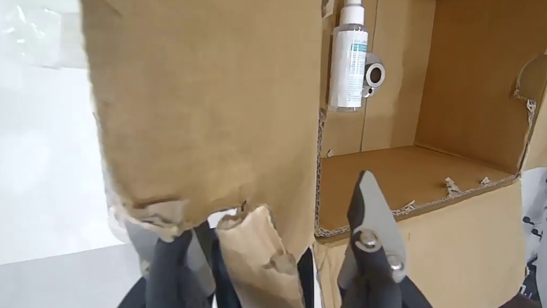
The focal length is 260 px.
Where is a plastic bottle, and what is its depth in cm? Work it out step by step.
Location: (349, 45)
Edges: (332, 45), (366, 47)
Span in the image = √((366 - 332)² + (47 - 45)²) = 34 px
Real span ≈ 3.8 cm
Distance = focal length · real span / span in the image = 260 · 3.8 / 34 = 29.1 cm
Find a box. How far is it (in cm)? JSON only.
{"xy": [493, 22], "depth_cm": 29.0}
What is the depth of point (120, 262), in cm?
88.6
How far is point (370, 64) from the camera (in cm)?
31.9
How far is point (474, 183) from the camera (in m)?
0.273
